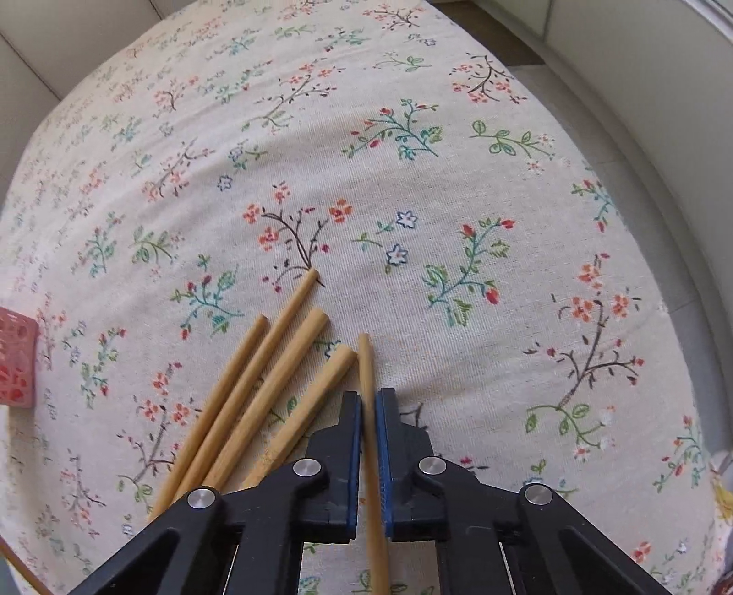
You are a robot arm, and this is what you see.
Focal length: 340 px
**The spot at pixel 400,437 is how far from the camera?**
7.7 centimeters

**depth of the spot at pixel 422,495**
6.1 centimeters

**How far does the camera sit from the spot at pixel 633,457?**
10.0 centimeters

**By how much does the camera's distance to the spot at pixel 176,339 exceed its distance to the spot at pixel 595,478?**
4.1 centimeters

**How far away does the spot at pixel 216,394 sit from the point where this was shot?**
13.0 centimeters

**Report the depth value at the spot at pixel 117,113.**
22.7 centimeters

